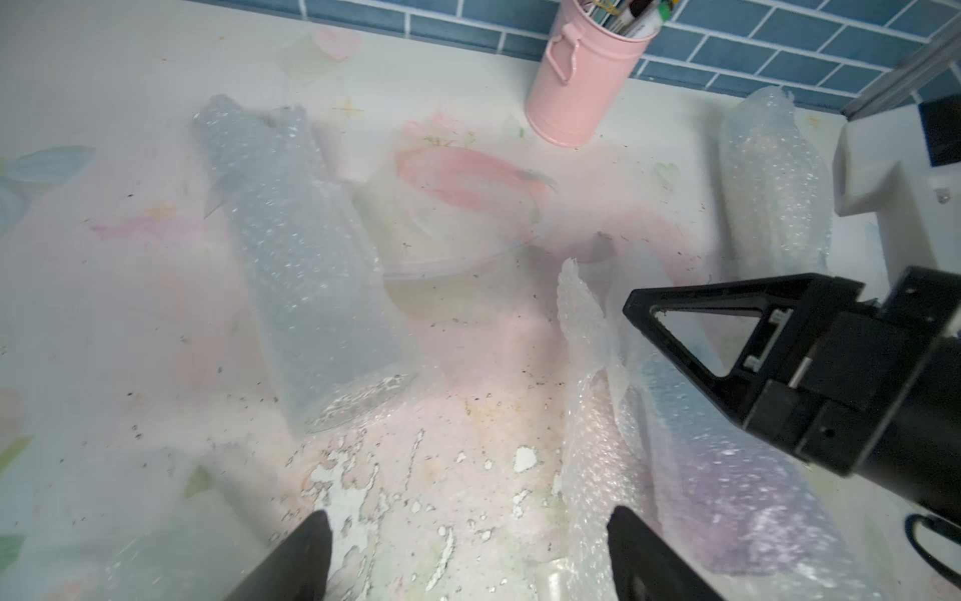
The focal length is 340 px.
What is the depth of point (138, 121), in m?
0.305
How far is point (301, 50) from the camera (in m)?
0.369
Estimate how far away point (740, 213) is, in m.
0.387
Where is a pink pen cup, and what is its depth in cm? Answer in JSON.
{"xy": [577, 88], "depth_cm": 34.1}
